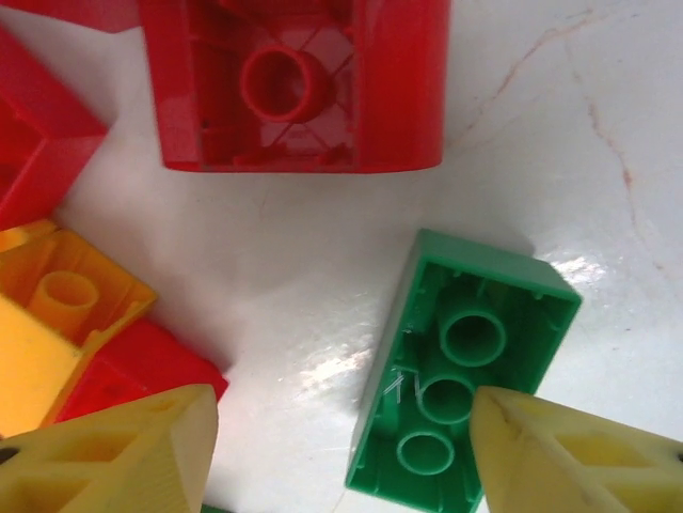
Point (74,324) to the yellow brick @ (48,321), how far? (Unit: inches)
0.2 inches
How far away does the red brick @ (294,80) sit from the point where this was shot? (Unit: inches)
3.4 inches
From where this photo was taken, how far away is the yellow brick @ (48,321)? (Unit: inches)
3.8 inches
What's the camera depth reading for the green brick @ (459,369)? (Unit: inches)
3.6 inches
